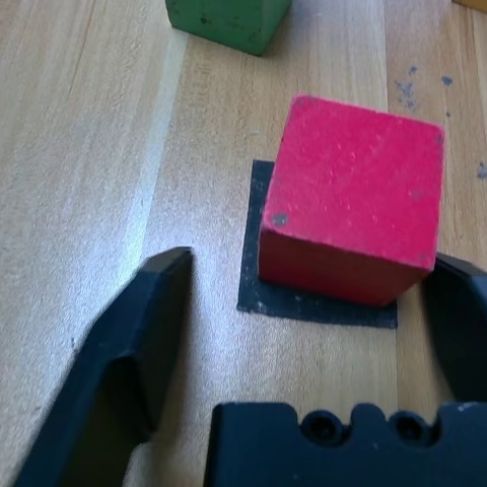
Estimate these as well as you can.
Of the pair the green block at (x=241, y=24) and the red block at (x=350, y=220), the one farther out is the green block.
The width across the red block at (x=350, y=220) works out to four centimetres.
